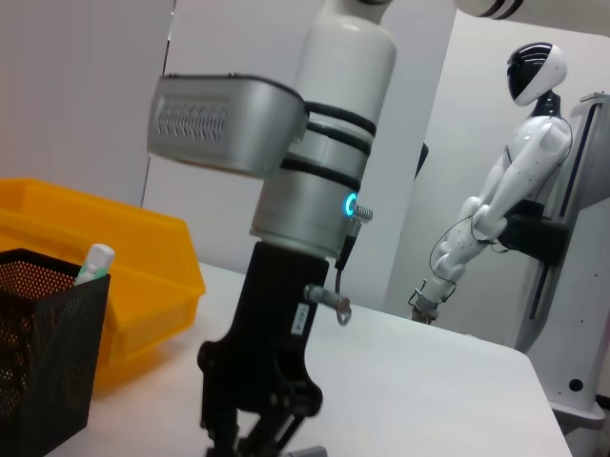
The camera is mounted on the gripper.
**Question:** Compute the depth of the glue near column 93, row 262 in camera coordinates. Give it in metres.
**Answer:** 0.36 metres.

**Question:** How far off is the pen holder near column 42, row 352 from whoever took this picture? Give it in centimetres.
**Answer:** 33 centimetres.

